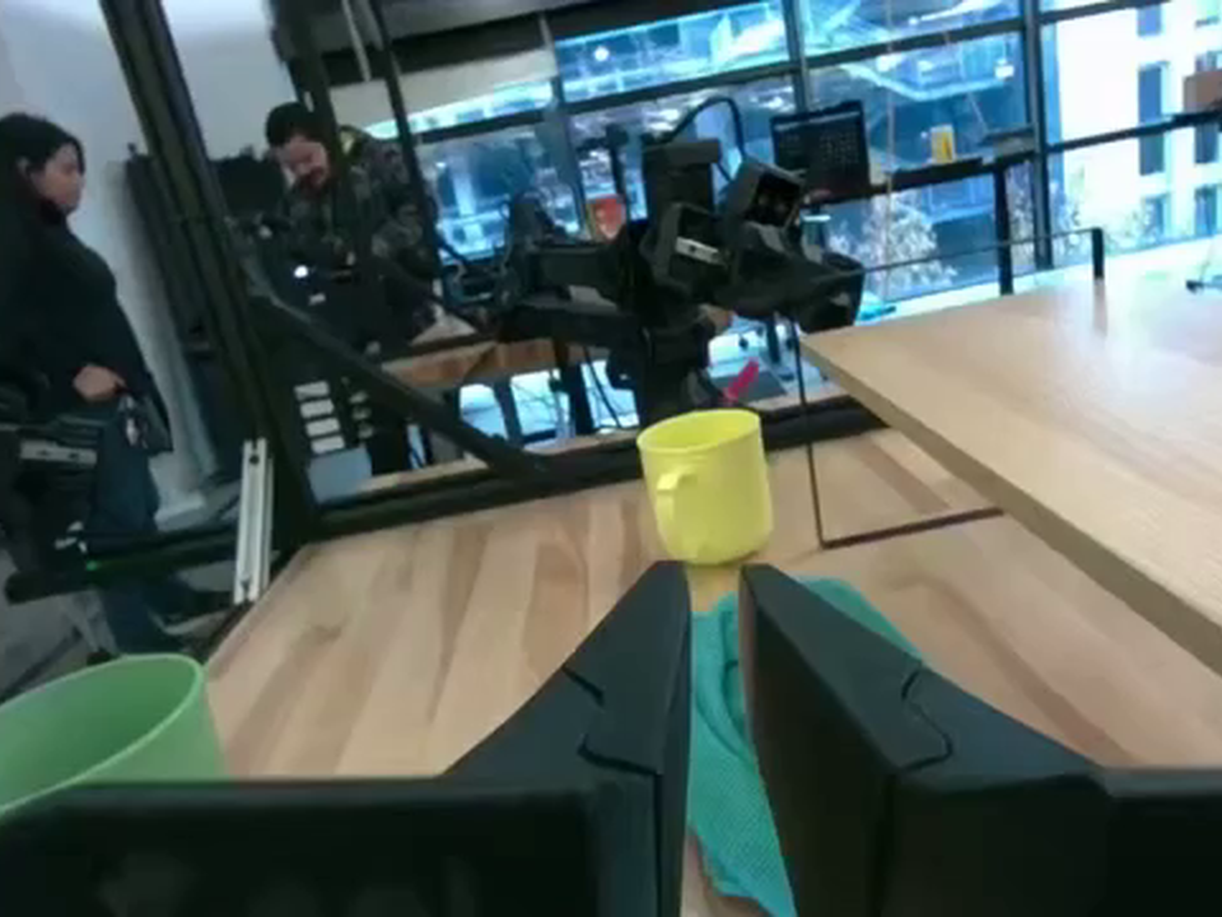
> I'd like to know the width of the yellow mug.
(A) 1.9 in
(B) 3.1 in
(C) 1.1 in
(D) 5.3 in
(B)
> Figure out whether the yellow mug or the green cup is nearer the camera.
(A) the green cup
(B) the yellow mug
(A)
